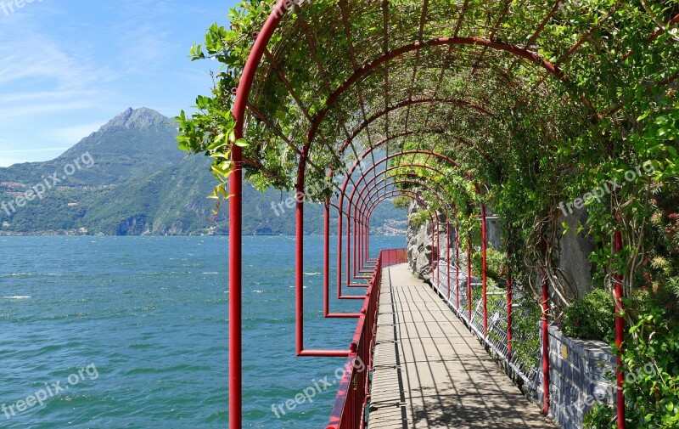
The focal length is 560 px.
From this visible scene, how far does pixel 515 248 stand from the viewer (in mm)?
6555

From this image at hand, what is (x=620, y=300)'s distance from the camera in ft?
12.9

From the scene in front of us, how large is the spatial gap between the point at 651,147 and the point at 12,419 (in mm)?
18306

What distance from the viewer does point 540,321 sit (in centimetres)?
619

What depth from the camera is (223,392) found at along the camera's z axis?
57.3ft

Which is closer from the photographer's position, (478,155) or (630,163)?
(630,163)

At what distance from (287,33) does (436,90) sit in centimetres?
328

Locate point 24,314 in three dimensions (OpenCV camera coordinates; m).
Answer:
(-18.67, 5.93, 33.16)

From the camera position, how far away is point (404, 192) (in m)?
20.2

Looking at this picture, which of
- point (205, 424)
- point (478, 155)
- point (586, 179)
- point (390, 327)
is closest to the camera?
point (586, 179)

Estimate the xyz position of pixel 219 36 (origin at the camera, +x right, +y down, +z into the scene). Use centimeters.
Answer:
(-73, -108, 342)

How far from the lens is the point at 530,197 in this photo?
5.23m

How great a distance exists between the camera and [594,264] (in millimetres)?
7488

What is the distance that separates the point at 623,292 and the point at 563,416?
1.82m

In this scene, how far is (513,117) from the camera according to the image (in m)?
5.90

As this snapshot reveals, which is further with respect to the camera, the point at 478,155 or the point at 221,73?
the point at 478,155

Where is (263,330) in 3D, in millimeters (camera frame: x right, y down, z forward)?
(-3530, 5403, 26016)

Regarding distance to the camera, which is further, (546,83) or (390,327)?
(390,327)

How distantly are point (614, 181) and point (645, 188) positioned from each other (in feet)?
1.09

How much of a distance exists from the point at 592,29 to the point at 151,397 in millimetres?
17067

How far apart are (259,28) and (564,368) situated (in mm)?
4036

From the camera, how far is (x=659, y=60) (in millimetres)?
3348

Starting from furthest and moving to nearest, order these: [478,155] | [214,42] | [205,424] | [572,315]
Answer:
[205,424] > [478,155] > [572,315] > [214,42]
